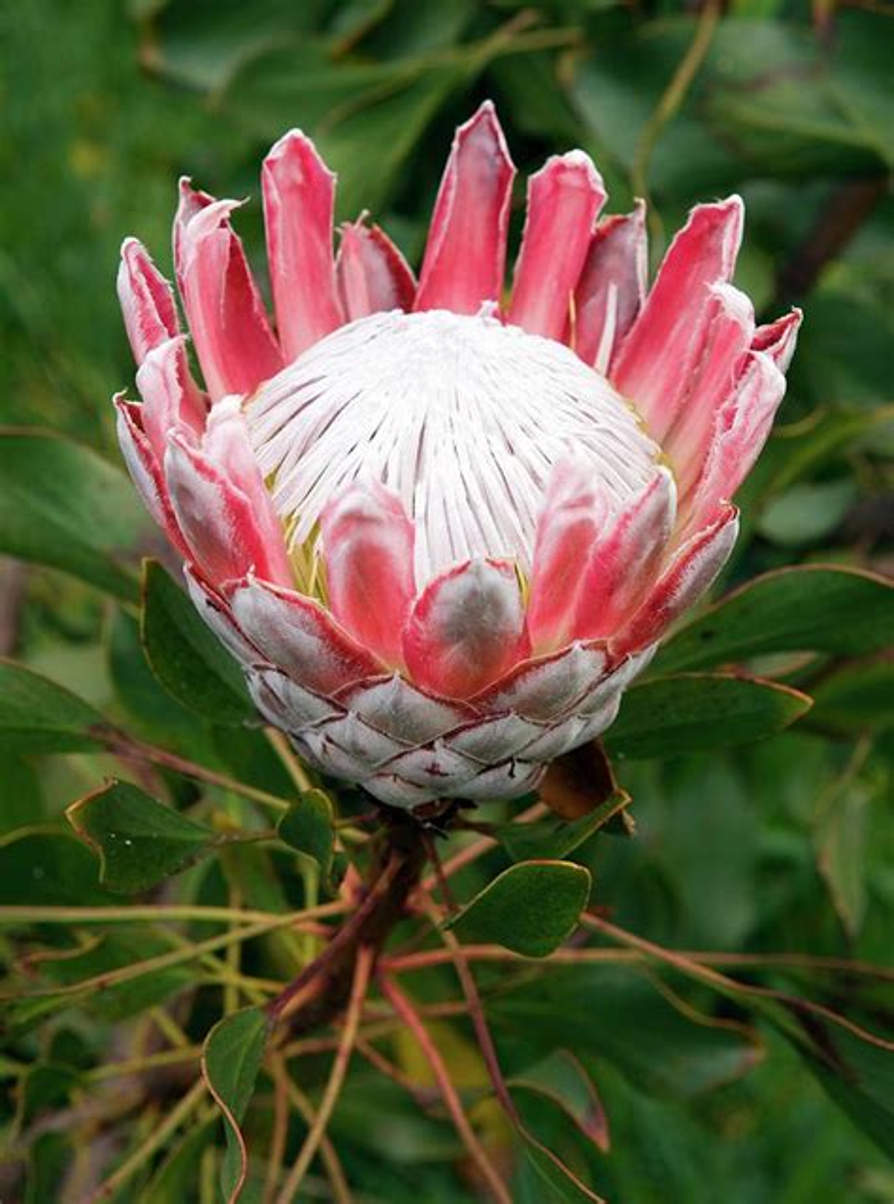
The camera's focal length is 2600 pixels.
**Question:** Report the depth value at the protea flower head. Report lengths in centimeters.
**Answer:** about 50.3 centimetres

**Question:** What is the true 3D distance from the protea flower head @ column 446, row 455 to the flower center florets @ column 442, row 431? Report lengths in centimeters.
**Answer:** about 0.6 centimetres

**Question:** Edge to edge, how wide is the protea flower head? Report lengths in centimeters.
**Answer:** about 12.8 centimetres

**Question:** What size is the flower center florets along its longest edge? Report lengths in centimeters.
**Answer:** about 8.0 centimetres

